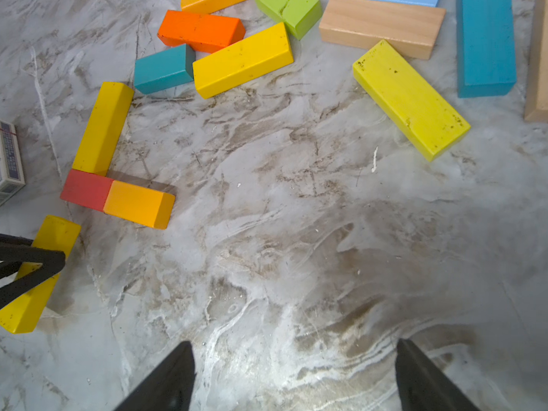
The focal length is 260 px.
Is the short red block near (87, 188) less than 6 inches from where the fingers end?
No.
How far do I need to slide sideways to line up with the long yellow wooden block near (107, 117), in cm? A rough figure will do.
Left by 19 centimetres.
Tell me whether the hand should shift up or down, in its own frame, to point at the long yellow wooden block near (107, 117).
Up.
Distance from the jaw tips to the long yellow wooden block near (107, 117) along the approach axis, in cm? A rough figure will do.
Roughly 20 centimetres.
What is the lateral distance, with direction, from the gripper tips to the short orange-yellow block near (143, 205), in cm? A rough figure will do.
Left by 13 centimetres.
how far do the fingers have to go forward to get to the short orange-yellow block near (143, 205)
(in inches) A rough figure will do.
Roughly 5 inches.
